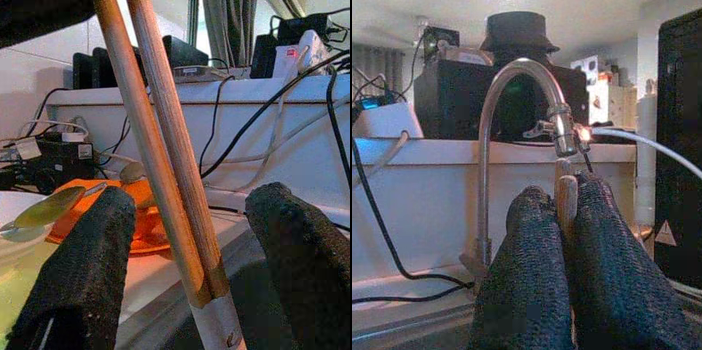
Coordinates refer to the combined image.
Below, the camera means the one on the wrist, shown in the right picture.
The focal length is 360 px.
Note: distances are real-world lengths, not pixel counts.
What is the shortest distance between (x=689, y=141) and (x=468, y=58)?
1.318ft

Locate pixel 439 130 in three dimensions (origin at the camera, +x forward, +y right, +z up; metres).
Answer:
(0.625, -0.150, 0.076)

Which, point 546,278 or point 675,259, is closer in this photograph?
point 546,278

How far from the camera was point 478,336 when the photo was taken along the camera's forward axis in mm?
60

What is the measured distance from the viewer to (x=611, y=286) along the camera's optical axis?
62 millimetres

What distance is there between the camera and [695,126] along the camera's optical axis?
53.2cm

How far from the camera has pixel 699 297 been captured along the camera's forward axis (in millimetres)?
540

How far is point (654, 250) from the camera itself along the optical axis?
24.16 inches

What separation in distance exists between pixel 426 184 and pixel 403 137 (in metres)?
0.088

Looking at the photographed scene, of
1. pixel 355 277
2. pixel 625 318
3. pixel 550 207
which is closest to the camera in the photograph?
pixel 625 318

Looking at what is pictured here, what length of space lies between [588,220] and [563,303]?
0.021 m

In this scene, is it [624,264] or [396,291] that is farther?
[396,291]

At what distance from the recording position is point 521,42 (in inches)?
28.46

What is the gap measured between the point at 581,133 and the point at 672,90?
26.8 cm

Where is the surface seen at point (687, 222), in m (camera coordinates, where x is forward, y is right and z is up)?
(0.556, 0.248, -0.074)

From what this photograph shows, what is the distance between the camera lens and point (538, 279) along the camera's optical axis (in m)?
0.064

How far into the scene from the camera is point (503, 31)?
0.726m
